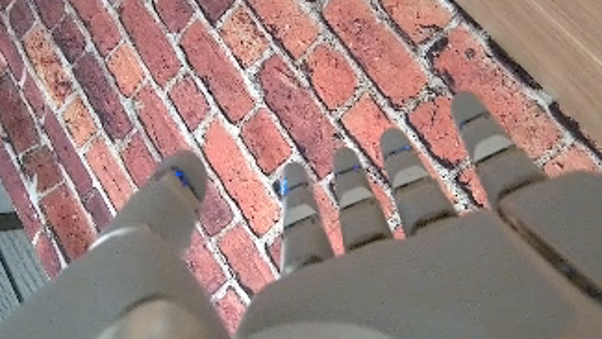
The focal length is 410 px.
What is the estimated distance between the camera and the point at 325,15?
585 mm

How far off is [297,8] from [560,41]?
366 millimetres

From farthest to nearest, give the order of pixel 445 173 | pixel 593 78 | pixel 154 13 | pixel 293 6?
1. pixel 154 13
2. pixel 293 6
3. pixel 445 173
4. pixel 593 78

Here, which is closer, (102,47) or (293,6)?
(293,6)

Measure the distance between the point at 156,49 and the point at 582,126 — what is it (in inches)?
25.30

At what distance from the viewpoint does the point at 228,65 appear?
0.652 m

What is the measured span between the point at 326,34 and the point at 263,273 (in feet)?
1.110

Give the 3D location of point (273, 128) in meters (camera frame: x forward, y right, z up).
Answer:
(0.618, -0.040, 0.058)

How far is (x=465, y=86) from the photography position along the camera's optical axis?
51.2cm

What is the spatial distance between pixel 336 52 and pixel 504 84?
225 millimetres

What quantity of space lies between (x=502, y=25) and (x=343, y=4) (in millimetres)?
224

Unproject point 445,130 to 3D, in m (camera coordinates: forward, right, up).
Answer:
(0.520, 0.187, 0.047)

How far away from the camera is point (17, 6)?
0.869m

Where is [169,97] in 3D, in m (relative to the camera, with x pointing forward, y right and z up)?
(0.701, -0.221, 0.114)

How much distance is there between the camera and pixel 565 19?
1.011 feet

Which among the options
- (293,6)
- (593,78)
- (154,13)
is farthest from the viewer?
(154,13)

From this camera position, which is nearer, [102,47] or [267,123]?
[267,123]

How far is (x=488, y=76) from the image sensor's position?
502 mm

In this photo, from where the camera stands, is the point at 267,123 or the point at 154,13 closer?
the point at 267,123

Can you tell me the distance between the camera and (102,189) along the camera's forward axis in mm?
769

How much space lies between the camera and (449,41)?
20.44 inches

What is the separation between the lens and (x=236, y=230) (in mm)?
649

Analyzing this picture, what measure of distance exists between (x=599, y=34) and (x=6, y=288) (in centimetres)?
180.1
